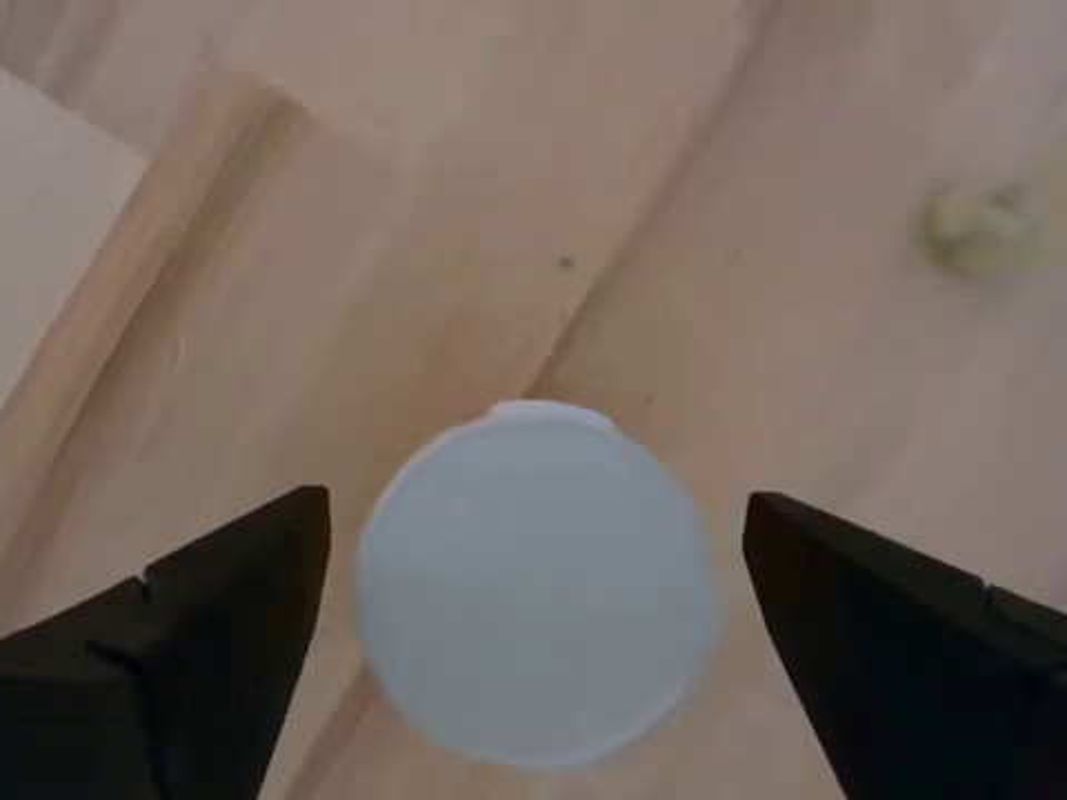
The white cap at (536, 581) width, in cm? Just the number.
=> 4.6
